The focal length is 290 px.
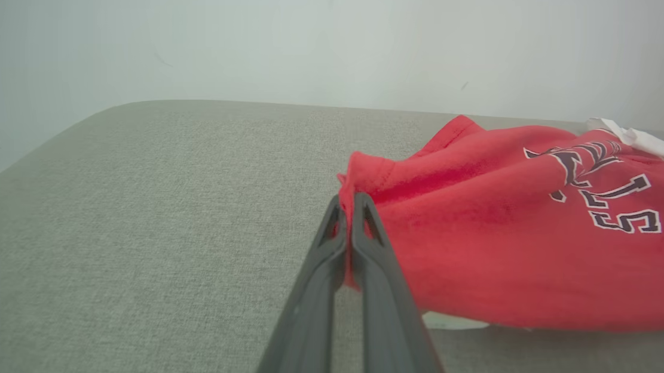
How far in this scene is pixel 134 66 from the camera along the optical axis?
0.566m

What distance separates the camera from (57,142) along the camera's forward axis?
32.4 centimetres

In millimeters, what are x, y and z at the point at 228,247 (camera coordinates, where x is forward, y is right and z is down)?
(196, -69, 41)

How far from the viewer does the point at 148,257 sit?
7.49 inches

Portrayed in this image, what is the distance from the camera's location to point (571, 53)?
52.9 cm

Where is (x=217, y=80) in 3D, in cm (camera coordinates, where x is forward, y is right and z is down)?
(58.1, -22.3, -20.9)

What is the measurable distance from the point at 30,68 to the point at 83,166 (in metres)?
0.503

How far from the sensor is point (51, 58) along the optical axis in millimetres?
553

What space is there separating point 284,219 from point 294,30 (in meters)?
0.442

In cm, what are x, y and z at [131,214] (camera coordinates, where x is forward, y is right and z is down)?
(22.0, -15.0, 2.1)

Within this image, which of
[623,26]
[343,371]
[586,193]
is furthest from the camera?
[623,26]

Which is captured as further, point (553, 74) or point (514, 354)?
point (553, 74)

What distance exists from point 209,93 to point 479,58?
53.5 centimetres

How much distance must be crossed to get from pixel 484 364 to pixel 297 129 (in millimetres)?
281

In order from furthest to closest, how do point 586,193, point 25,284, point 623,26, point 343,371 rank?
point 623,26 > point 586,193 > point 25,284 > point 343,371

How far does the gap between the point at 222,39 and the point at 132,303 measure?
0.512 metres

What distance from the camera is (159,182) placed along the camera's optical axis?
252 mm

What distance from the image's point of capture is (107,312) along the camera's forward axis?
6.37 inches

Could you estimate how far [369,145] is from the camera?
0.308 meters

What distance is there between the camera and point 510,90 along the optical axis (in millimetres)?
576

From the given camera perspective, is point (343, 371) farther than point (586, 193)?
No

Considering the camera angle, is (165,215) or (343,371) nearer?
(343,371)

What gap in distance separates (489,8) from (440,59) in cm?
11.5
